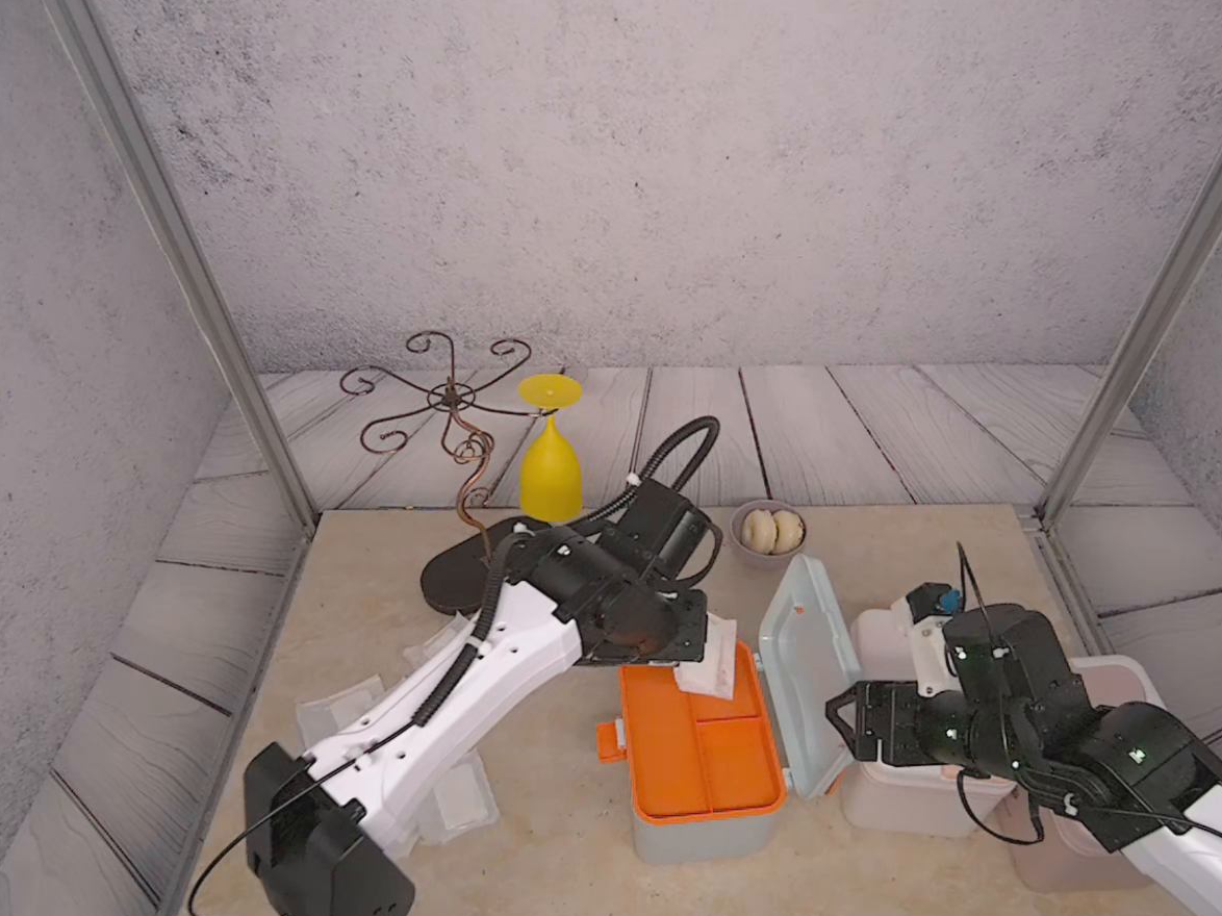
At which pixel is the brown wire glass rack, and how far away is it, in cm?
(464, 568), 115.0 cm
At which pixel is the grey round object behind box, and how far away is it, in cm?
(765, 532), 112.6 cm
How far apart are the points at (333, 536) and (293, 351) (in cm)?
29.3
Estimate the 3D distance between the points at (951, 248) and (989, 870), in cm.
72.8
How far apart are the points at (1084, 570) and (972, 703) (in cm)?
79.4
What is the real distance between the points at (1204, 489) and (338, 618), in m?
1.127
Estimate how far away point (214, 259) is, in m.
0.952
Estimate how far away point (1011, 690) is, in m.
0.527
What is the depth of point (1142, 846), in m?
0.465
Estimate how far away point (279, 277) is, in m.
0.976
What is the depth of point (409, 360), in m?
1.072
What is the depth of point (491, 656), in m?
0.497
